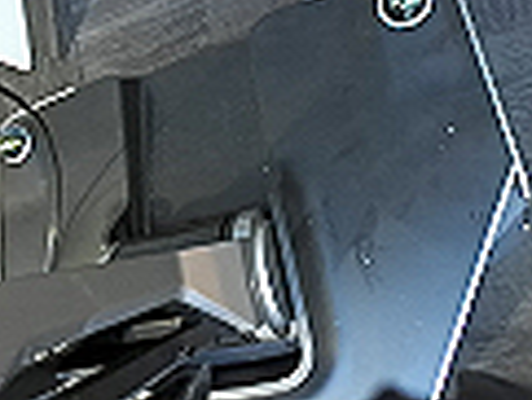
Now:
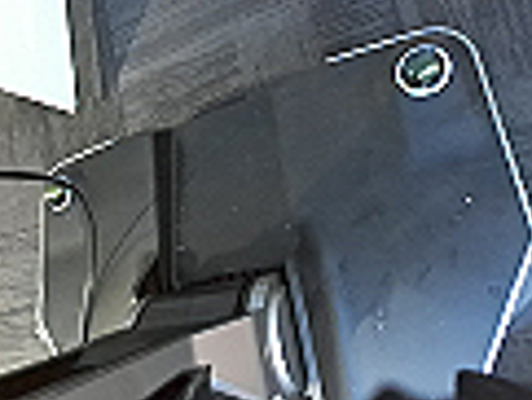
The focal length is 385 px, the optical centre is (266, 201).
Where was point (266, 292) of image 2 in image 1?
[249, 225]
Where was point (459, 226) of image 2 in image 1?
[442, 155]
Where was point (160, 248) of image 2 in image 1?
[131, 197]
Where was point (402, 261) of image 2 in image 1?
[386, 193]
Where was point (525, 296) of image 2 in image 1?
[507, 219]
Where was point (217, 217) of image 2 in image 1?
[192, 164]
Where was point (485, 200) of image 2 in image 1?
[468, 128]
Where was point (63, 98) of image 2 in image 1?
[16, 54]
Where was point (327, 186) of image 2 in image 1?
[308, 123]
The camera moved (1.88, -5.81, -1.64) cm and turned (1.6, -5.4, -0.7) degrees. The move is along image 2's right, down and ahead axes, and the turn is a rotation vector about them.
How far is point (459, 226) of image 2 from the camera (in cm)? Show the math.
Same point in image 1: (442, 155)
Lens distortion: small
Corrected for the turn = (442, 155) rotated by (-1.6, 5.4, 0.7) degrees = (488, 166)
Parallax in y = 166 - 226 = -60 px
Pixels from centre = 166 - 201 = -35 px
Depth = (focal length * move down - pixels from centre * move ahead) / parallax = (385 * (-5.81) - (-35) * (-1.64)) / (-60) = (-2236.85 - 57.4) / (-60) = -2294.25 / (-60) = 38.2 cm
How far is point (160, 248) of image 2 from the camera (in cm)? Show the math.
Same point in image 1: (131, 197)
Lens distortion: small
Corrected for the turn = (131, 197) rotated by (-1.6, 5.4, 0.7) degrees = (171, 206)
Parallax in y = 206 - 248 = -42 px
Pixels from centre = 206 - 201 = 5 px
Depth = (focal length * move down - pixels from centre * move ahead) / parallax = (385 * (-5.81) - 5 * (-1.64)) / (-42) = (-2236.85 - (-8.2)) / (-42) = -2228.65 / (-42) = 53.1 cm
